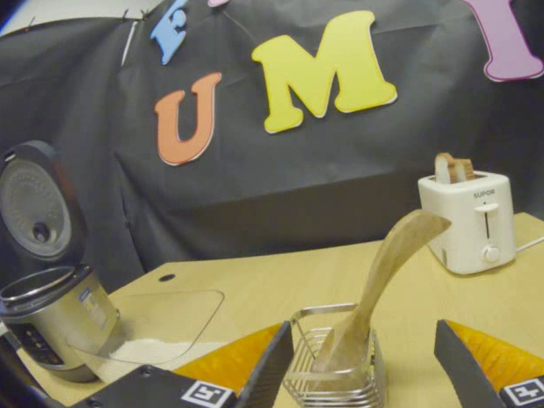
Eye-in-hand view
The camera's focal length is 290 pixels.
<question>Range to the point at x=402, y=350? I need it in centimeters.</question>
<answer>26.1 centimeters</answer>
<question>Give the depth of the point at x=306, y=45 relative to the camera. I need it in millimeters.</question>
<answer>650 millimeters</answer>
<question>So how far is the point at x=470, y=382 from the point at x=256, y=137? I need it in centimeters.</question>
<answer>75.7 centimeters</answer>
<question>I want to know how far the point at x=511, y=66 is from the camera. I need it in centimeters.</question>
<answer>38.8 centimeters</answer>
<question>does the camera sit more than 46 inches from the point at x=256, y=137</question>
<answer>No</answer>
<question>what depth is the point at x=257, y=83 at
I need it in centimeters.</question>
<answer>74.5 centimeters</answer>
